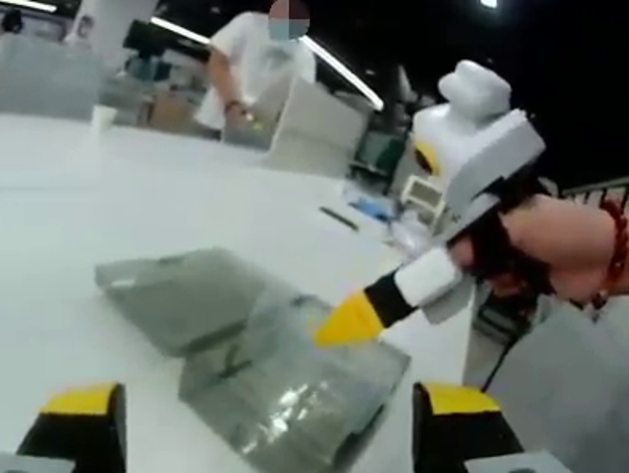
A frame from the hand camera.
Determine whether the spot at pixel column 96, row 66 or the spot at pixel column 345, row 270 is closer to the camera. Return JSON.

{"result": "spot at pixel column 345, row 270"}

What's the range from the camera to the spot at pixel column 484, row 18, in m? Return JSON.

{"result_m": 2.743}

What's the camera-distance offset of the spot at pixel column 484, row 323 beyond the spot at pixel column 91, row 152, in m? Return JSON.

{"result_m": 2.290}

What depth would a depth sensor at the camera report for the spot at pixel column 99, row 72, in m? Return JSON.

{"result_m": 0.978}

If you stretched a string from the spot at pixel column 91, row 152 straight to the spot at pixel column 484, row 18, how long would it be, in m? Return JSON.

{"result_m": 3.831}

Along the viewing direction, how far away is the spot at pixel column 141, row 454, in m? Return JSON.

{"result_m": 0.147}

